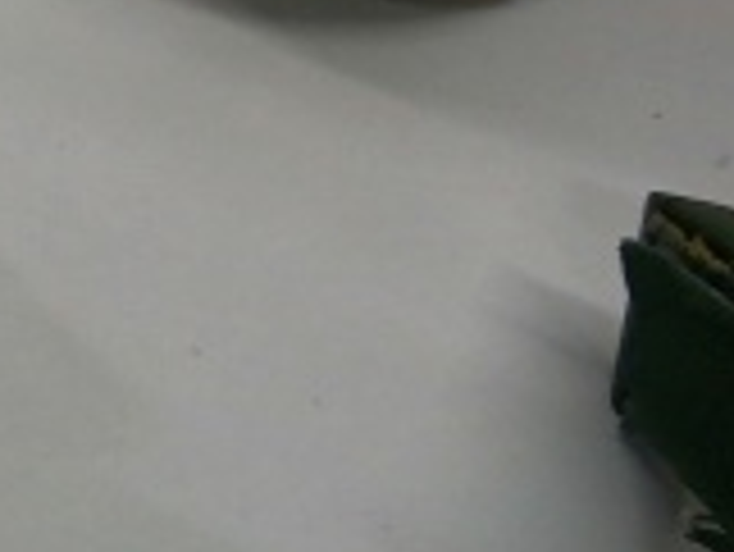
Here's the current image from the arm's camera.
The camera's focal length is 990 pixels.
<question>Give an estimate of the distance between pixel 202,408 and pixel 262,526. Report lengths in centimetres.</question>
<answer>1.3cm.</answer>
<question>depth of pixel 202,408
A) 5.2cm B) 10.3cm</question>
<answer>B</answer>
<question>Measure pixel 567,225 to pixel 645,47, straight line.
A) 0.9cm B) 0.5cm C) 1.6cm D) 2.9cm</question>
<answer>D</answer>
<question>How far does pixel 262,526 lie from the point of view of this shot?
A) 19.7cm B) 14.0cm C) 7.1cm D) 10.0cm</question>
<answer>D</answer>
